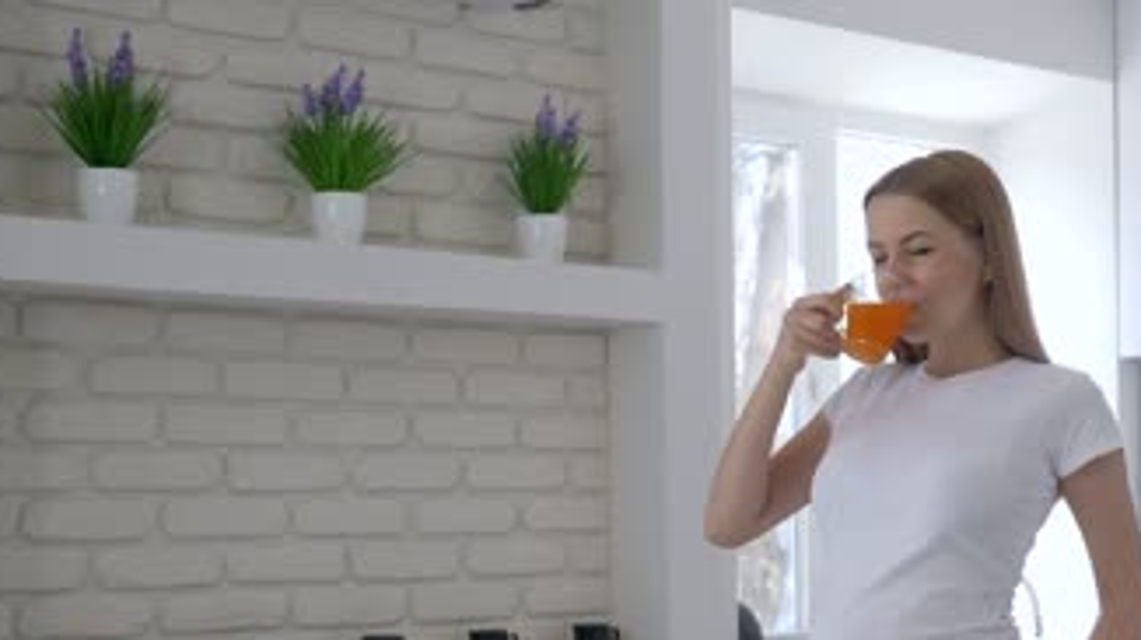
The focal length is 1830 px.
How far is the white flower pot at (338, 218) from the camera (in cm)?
277.0
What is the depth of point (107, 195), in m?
2.551
